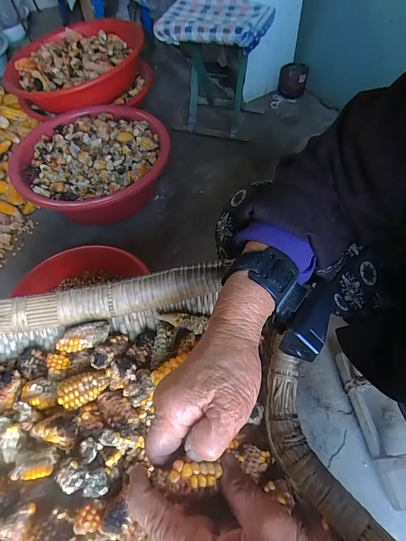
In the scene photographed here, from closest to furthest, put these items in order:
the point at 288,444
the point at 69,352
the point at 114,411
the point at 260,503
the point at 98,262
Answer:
the point at 260,503, the point at 288,444, the point at 114,411, the point at 69,352, the point at 98,262

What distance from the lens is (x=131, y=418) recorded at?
326mm

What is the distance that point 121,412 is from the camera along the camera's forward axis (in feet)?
1.076

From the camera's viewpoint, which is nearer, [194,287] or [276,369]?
[276,369]

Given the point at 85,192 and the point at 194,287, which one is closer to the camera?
the point at 194,287

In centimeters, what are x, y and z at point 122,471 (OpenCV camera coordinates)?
(-8.2, 20.5, 32.7)

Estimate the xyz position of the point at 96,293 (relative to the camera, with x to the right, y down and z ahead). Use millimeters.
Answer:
(-123, 27, 372)

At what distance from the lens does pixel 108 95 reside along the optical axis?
1124 mm

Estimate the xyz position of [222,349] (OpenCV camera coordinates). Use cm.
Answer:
(1.3, 5.4, 21.8)

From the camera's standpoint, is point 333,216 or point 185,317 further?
point 185,317

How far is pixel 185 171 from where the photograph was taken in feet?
3.530

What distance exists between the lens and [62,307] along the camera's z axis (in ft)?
1.210

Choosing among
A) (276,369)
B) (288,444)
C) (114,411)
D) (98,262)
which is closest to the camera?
(288,444)

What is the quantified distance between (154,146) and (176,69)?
867mm

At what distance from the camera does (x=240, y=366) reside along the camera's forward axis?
0.211 m

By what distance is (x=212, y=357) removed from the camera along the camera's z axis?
0.216 meters

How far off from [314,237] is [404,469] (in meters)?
0.541

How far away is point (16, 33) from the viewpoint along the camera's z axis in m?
1.726

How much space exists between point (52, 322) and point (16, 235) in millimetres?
727

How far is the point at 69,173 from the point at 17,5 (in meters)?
1.475

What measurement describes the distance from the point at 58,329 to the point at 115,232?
581mm

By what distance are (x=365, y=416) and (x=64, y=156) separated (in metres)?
0.962

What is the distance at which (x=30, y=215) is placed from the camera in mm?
1005
